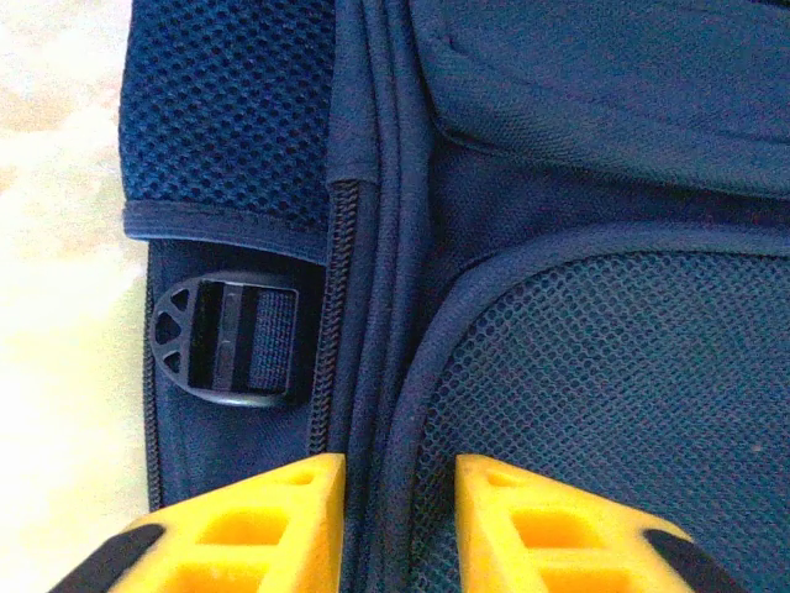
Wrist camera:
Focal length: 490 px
Is the black strap buckle at pixel (224, 328)'s width bigger than 23 mm?
A. Yes
B. No
Answer: A.
Give me the direct distance from the bag at pixel (446, 229) to the black strap buckle at pixel (224, 328).
A. 54 mm
B. 29 mm
Answer: A.
